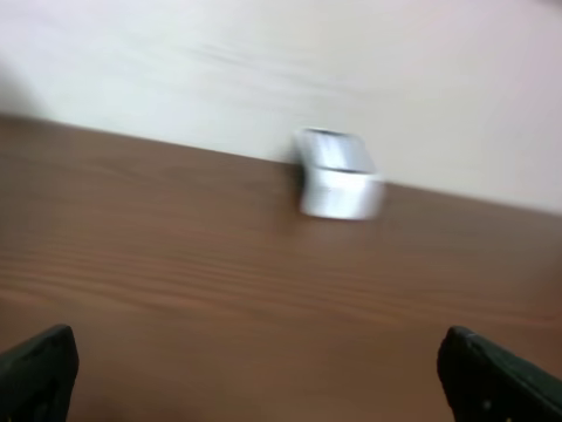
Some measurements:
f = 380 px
(1) How far into the scene is point (499, 113), counting from the camera in m? Just the number.
Solution: 0.715
(2) How far into the scene is point (368, 113), counting from the camera in m? Just the number.
Solution: 0.651
(3) Quick one: depth of point (426, 66) in m? Just the number.
Solution: 0.631
(4) Estimate the camera's range to point (488, 367). Use m. Just the number.
Solution: 0.078
(5) how far away is point (127, 171) from the camera in this shot
Use m. Just the number.
Solution: 0.477
(6) What's the depth to point (478, 244) in m? Just the number.
Solution: 0.620
(7) Work out how far point (189, 308) is from the camera's viewpoint. Use m. Just the number.
Solution: 0.322
